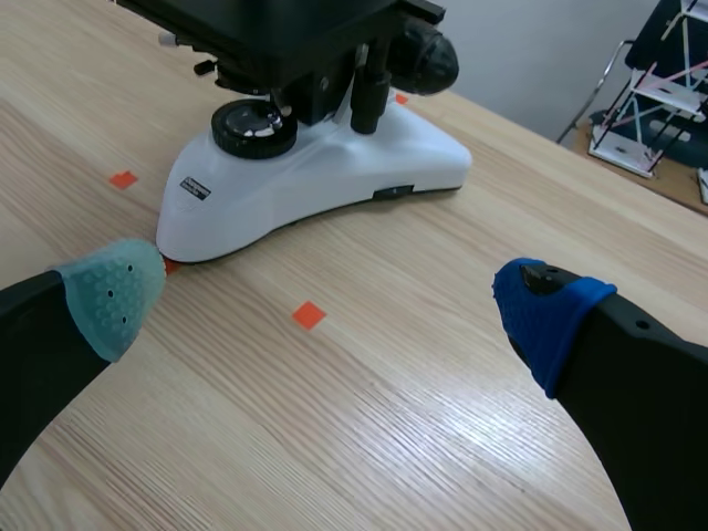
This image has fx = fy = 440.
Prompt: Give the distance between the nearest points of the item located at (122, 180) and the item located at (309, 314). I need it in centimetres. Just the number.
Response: 19.8

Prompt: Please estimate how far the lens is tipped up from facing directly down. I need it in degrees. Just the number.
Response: 39

